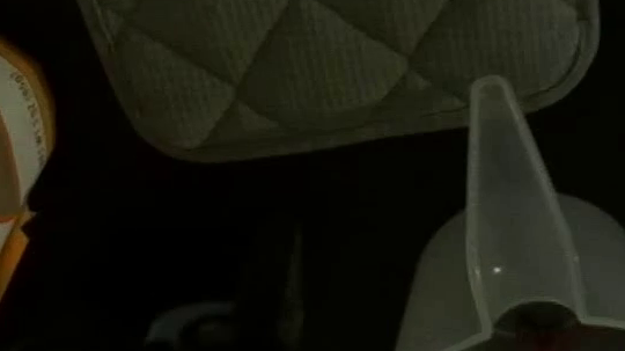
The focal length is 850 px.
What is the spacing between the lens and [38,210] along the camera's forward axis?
425 millimetres

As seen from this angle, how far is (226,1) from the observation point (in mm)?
346

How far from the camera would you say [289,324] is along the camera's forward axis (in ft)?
0.457

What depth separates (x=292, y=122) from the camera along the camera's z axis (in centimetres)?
36.7

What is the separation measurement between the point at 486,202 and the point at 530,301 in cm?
4.0

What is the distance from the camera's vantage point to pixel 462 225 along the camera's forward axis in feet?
1.210

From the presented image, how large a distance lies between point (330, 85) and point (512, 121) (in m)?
0.080

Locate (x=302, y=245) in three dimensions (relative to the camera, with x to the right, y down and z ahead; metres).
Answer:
(-0.004, 0.033, 0.410)

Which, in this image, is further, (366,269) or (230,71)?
(366,269)

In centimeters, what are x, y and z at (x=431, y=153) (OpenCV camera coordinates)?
(5.3, -1.0, 37.7)

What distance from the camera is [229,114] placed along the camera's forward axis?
0.370 m

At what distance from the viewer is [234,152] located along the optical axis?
1.247 ft

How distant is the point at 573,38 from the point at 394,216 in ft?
0.383

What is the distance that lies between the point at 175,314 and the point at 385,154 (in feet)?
0.431

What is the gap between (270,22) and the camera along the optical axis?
1.138 feet

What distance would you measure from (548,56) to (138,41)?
0.556ft

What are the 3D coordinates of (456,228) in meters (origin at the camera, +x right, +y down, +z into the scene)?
(0.064, 0.023, 0.371)

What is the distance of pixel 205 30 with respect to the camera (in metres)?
0.353

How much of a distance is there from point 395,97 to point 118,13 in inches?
4.72

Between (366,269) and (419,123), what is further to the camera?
(366,269)
